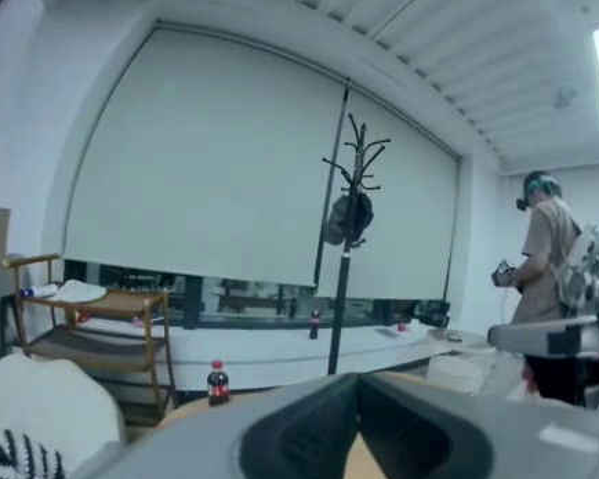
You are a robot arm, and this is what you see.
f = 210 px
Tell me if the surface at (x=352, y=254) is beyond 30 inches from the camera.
yes

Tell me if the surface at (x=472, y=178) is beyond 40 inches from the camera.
yes

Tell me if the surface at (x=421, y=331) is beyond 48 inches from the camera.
yes

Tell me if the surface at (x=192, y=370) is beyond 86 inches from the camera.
no

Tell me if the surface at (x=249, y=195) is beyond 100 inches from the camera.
no

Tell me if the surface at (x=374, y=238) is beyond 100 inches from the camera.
no

